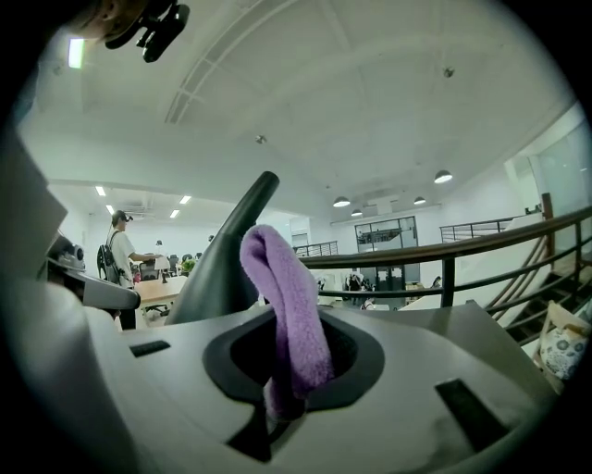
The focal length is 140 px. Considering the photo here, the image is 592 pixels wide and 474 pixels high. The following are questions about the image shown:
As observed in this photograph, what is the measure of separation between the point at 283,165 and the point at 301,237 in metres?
3.154

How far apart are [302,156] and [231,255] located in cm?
378.6

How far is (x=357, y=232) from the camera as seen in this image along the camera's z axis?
263.34 inches

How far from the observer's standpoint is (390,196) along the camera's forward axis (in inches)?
207.71

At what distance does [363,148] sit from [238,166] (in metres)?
3.207

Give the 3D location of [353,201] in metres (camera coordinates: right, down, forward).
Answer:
(2.603, -1.485, 5.991)

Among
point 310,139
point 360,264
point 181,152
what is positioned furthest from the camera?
point 310,139

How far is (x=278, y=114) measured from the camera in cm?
217.2

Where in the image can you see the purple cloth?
(288,302)

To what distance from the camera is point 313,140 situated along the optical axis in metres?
2.891

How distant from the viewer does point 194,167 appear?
207.5cm

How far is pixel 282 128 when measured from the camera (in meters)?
2.494

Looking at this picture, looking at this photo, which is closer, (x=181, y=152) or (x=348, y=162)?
(x=181, y=152)

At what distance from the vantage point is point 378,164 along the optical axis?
12.211 feet

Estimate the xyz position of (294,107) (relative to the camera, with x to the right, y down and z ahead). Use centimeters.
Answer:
(-3.5, -235.6, 208.0)

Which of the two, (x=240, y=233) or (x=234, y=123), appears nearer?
(x=240, y=233)

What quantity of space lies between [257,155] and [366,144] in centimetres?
278.6

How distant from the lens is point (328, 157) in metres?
3.487
